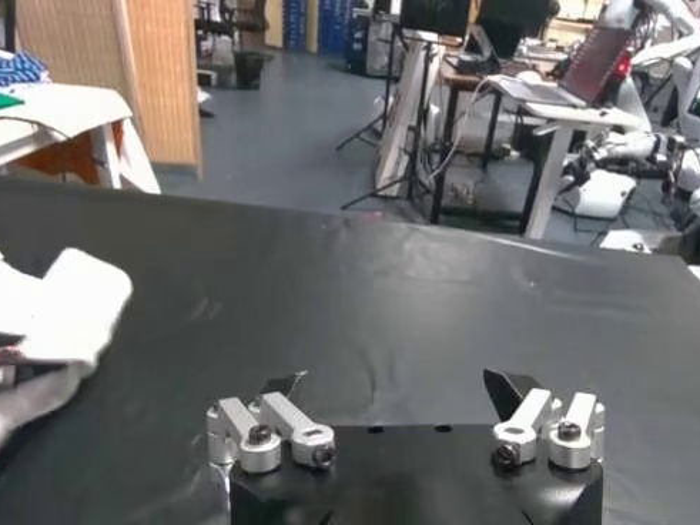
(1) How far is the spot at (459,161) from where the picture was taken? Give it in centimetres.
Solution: About 344.9 cm.
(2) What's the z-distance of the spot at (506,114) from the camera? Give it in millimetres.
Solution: About 3892 mm from the camera.
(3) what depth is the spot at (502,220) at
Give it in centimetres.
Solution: Roughly 257.8 cm.
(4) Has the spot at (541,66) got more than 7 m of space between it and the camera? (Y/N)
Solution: N
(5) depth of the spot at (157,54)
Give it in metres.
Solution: Somewhere near 2.348 m.
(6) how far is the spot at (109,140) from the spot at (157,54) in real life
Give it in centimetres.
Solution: I'd say 131.7 cm.
